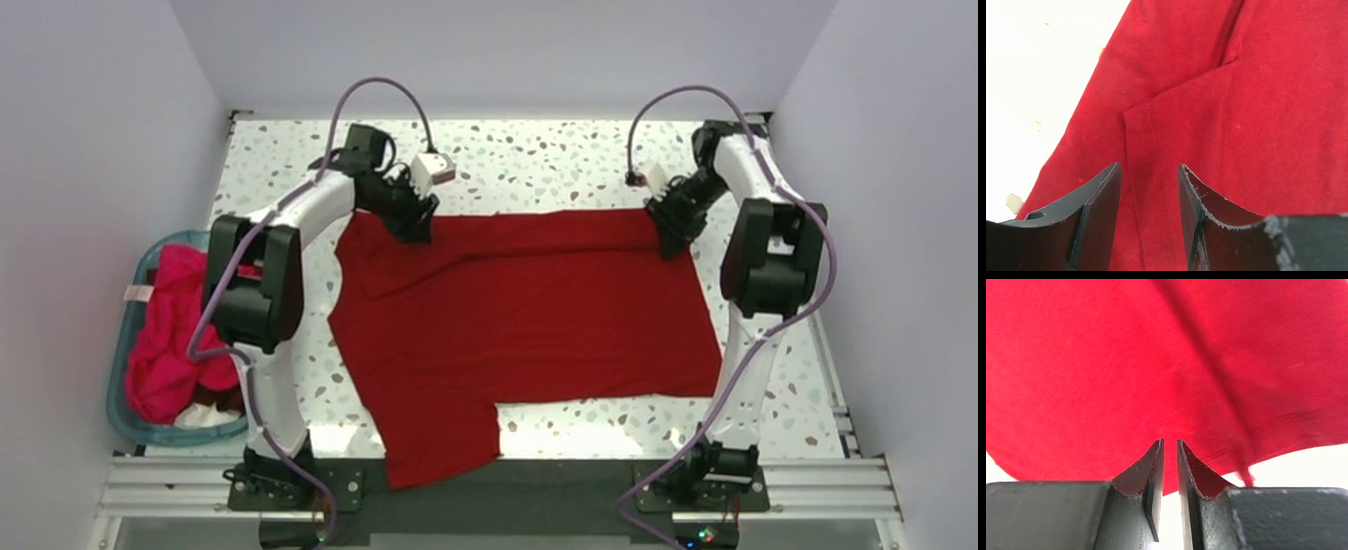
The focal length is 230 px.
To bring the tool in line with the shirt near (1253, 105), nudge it right.
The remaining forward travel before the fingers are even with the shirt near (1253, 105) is 0.067 m.
